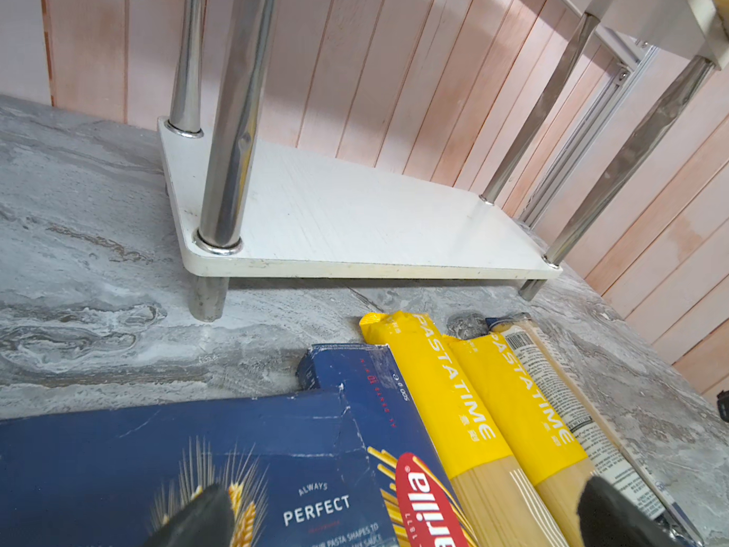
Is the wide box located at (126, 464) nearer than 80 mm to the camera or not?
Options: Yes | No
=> No
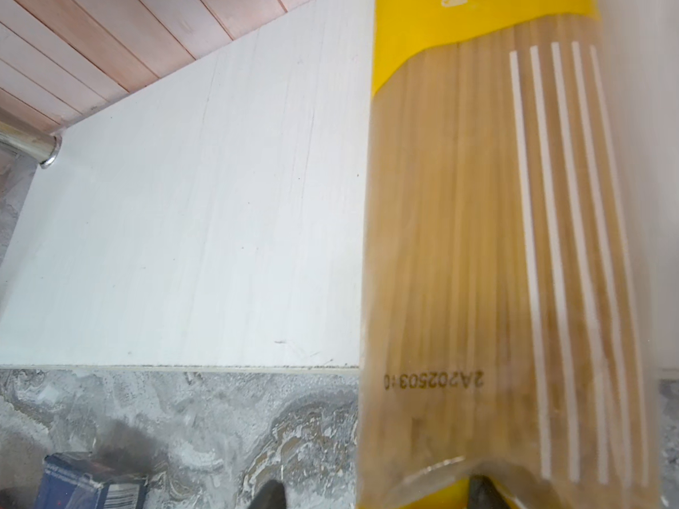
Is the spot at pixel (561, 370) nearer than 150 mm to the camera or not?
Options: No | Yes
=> Yes
